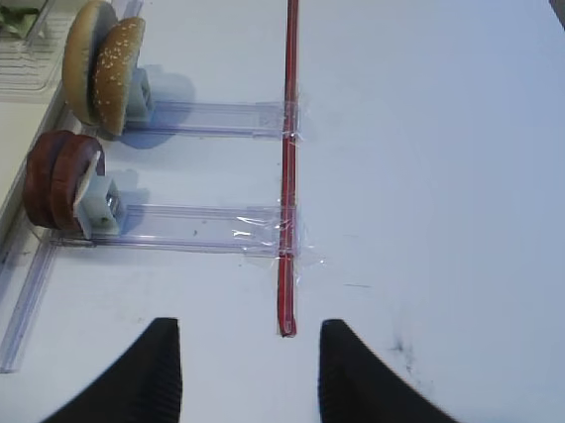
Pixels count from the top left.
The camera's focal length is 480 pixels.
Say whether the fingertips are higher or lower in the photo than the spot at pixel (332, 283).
The fingertips are lower in the photo.
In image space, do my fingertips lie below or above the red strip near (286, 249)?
The fingertips appear below the red strip near (286, 249) in the 2D image.
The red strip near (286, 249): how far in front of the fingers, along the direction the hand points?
Looks like 20.7 cm.
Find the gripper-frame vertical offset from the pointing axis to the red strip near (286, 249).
It's 6.6 cm down.
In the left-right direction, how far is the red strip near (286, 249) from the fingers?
From here, 2.7 cm to the right.
